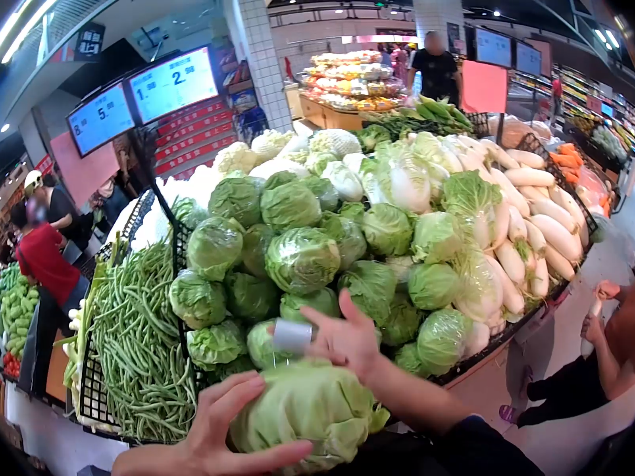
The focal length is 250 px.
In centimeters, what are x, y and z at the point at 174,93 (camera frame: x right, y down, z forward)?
(-35.1, -35.1, 44.5)

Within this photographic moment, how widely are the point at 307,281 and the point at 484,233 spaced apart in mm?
487

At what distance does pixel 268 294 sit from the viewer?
499 mm

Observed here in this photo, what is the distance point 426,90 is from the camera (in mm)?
1960

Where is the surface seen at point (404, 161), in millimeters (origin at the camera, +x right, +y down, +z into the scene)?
(226, -197, 585)

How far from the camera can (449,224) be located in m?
0.46

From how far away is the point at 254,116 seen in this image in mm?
2258

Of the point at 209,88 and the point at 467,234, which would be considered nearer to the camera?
the point at 209,88

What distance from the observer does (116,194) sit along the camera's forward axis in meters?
1.69

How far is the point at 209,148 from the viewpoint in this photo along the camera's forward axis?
2.83 metres

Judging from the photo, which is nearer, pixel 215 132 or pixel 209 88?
pixel 209 88

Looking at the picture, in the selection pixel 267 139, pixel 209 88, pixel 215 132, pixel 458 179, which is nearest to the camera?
pixel 209 88

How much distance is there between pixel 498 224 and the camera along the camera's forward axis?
1.886ft

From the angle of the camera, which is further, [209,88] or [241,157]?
[241,157]

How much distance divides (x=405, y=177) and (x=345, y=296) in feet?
1.30

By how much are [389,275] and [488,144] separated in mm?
860

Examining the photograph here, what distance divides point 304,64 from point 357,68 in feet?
10.73

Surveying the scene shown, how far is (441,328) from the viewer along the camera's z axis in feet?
1.36

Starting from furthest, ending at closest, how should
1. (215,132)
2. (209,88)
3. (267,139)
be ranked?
1. (215,132)
2. (267,139)
3. (209,88)

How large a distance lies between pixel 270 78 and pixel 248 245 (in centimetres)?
206.7

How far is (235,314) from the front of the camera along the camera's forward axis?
0.51 m

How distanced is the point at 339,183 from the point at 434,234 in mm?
381

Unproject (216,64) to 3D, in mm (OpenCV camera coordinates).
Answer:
(-1296, -2231, 2353)
